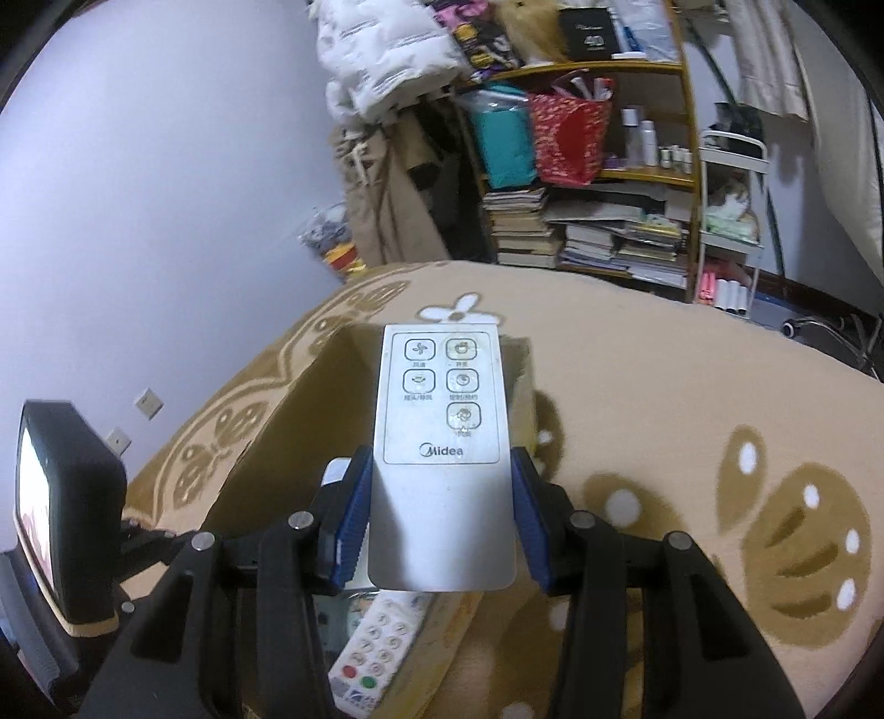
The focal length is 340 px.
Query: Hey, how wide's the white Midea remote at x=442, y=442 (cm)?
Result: about 4.6 cm
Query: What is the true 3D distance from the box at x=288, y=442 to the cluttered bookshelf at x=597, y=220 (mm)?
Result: about 1002 mm
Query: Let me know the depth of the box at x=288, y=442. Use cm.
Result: about 21.0 cm
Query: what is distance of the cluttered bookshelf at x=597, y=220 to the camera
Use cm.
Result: about 87.3 cm
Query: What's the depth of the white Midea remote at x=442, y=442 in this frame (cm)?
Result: about 11.1 cm
